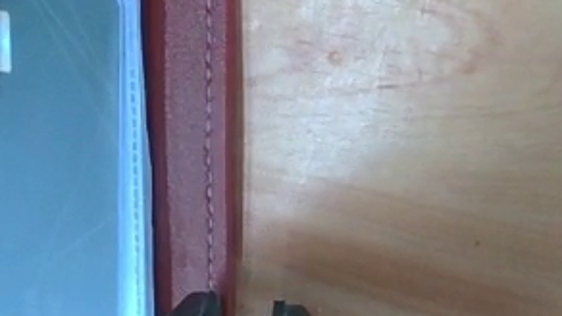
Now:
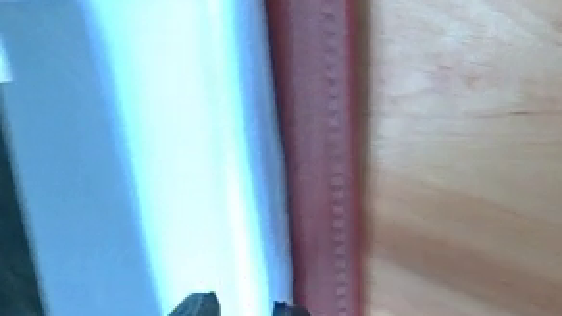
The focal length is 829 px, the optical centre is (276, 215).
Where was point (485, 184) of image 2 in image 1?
[356, 167]
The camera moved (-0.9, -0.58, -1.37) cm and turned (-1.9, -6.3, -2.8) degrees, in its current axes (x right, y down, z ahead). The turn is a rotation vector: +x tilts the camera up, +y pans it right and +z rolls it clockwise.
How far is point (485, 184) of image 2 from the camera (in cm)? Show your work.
In image 1: (356, 167)
Lens distortion: small
With the camera's turn undone = (356, 167) rotated by (1.9, 6.3, 2.8) degrees = (453, 145)
Disparity in y = 145 - 184 = -39 px
Pixels from centre = 145 - 215 = -70 px
Depth = (focal length * move down - pixels from centre * move ahead) / disparity = (829 * (-0.58) - (-70) * (-1.37)) / (-39) = (-480.82 - 95.9) / (-39) = -576.72 / (-39) = 14.8 cm
